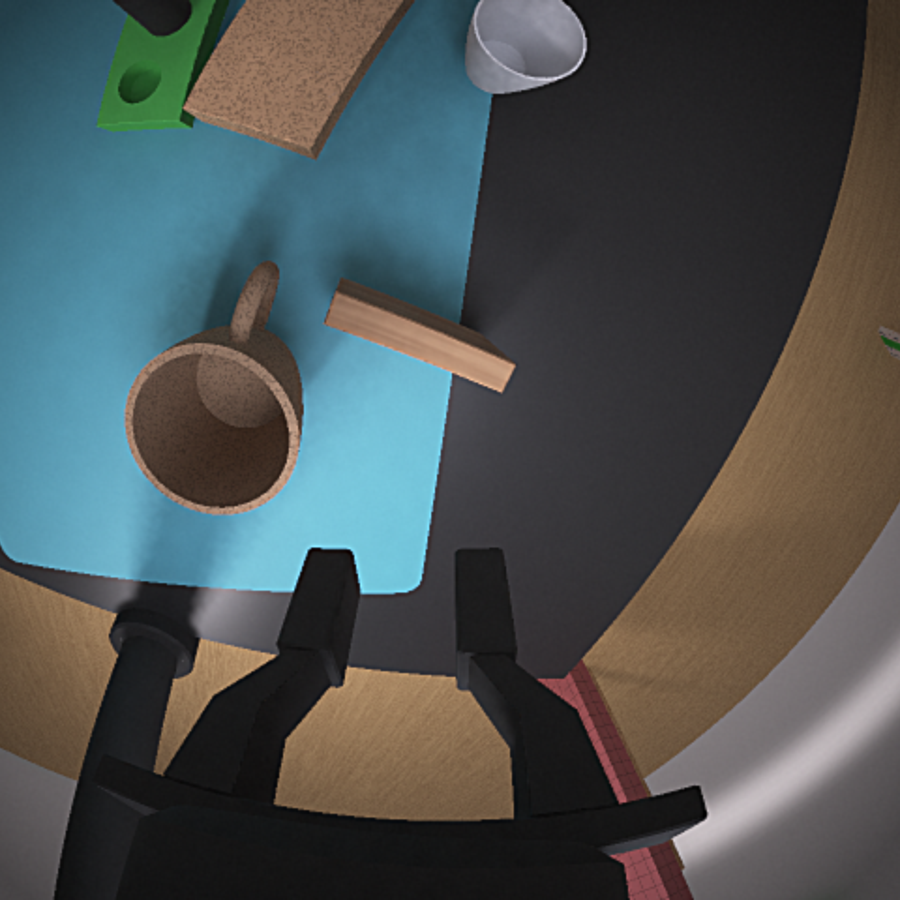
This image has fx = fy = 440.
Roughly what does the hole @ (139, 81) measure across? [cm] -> 2.7 cm
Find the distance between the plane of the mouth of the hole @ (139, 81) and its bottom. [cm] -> 1.6 cm
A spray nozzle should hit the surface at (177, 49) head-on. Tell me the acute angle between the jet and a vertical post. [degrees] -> 0°
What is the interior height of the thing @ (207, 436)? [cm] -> 7.7 cm
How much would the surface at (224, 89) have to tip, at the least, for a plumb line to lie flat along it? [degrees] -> 90°
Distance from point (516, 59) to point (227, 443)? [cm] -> 28.8 cm
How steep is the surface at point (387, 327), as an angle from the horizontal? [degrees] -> 0°
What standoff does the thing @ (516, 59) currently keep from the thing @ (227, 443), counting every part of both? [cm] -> 13.9 cm
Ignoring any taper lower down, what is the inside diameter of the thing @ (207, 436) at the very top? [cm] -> 7.9 cm
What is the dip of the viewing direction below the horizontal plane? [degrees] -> 60°
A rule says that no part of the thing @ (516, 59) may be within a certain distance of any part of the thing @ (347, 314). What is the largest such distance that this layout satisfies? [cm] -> 12.7 cm
